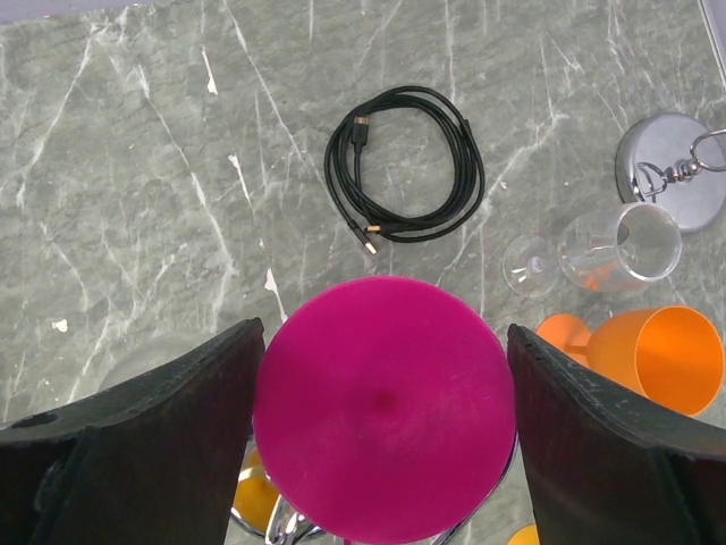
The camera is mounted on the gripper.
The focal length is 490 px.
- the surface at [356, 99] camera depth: 50 cm
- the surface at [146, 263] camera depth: 46 cm
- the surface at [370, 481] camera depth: 13 cm
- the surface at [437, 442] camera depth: 13 cm
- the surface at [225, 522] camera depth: 12 cm
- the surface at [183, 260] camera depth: 46 cm
